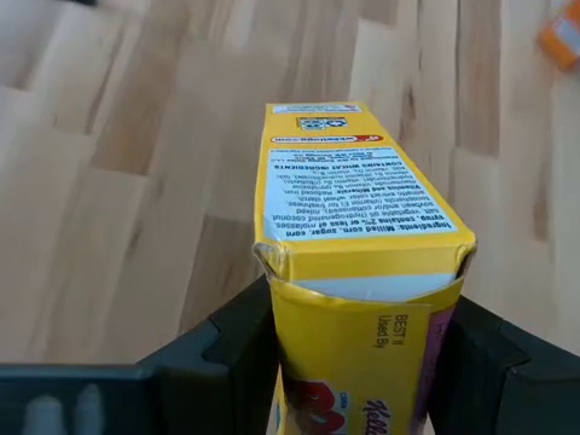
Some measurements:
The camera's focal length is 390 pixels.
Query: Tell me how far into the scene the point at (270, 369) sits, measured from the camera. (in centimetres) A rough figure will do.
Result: Measured from the camera, the point at (270, 369) is 8 cm away.
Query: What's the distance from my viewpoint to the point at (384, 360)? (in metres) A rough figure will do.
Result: The z-distance from the camera to the point at (384, 360) is 0.07 m.
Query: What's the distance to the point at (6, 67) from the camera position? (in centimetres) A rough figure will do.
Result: In this image, the depth of the point at (6, 67) is roughly 28 cm.
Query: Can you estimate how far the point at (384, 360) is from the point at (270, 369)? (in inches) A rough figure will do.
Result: The straight-line distance between the point at (270, 369) and the point at (384, 360) is 1 in.
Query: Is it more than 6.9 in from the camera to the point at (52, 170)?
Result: Yes.
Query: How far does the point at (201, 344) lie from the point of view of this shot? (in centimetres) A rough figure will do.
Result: The point at (201, 344) lies at roughly 7 cm from the camera.
